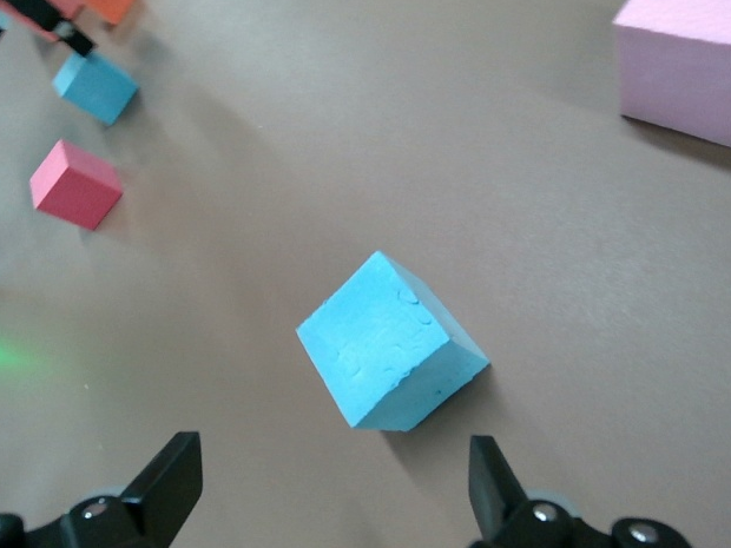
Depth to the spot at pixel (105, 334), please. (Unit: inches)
17.1 in

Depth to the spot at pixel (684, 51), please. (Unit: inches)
7.3 in

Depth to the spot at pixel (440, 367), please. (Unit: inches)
8.2 in

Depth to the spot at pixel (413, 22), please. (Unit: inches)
13.8 in

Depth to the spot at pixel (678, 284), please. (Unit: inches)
8.1 in

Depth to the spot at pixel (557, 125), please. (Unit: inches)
10.3 in

